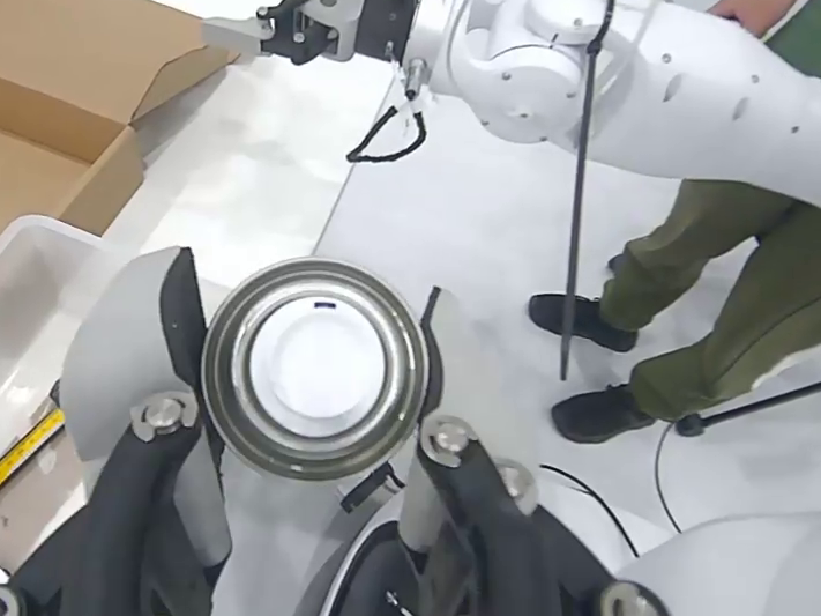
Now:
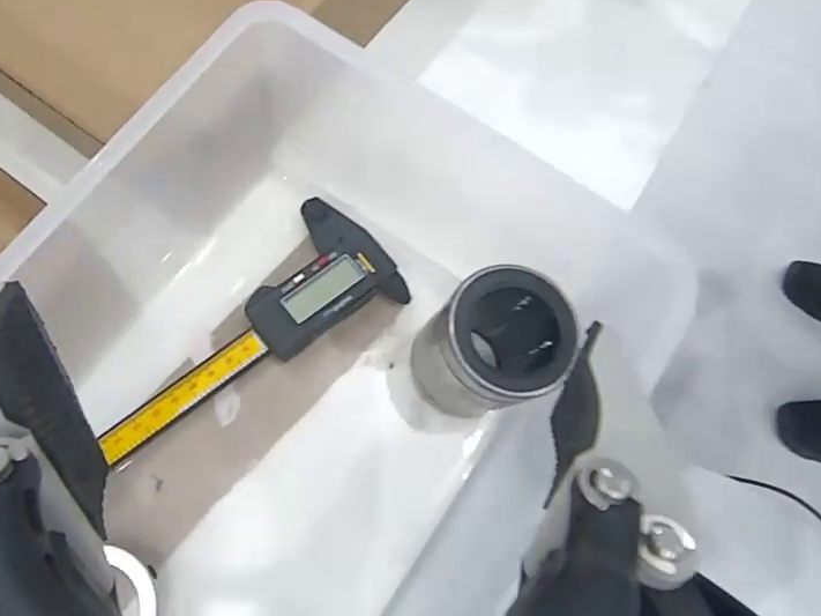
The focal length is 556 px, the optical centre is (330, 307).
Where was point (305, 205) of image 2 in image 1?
[81, 326]
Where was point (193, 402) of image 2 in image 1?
[21, 462]
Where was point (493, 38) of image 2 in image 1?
[199, 200]
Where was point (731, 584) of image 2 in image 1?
hidden
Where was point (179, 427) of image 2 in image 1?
[14, 480]
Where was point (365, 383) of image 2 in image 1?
hidden
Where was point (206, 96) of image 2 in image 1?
[0, 272]
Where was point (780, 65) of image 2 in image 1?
[492, 154]
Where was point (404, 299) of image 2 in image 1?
hidden
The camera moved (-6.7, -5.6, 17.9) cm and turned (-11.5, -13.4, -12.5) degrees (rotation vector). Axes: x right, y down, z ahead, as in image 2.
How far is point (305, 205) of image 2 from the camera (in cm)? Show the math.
Same point in image 1: (81, 326)
Lens distortion: small
Corrected for the turn = (81, 326) rotated by (11.5, 13.4, 12.5) degrees = (234, 178)
Shift in x = 234 - 305 = -71 px
Pixels from centre = 234 - 330 = -96 px
Depth = (focal length * move right - pixels from centre * move ahead) / shift = (556 * (-6.7) - (-96) * 17.9) / (-71) = (-3725.2 - (-1718.4)) / (-71) = -2006.8 / (-71) = 28.3 cm
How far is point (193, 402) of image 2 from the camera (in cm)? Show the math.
Same point in image 1: (21, 462)
Lens distortion: small
Corrected for the turn = (21, 462) rotated by (11.5, 13.4, 12.5) degrees = (167, 290)
Shift in y = 290 - 402 = -112 px
Pixels from centre = 290 - 307 = -17 px
Depth = (focal length * move down - pixels from centre * move ahead) / shift = (556 * (-5.6) - (-17) * 17.9) / (-112) = (-3113.6 - (-304.3)) / (-112) = -2809.3 / (-112) = 25.1 cm
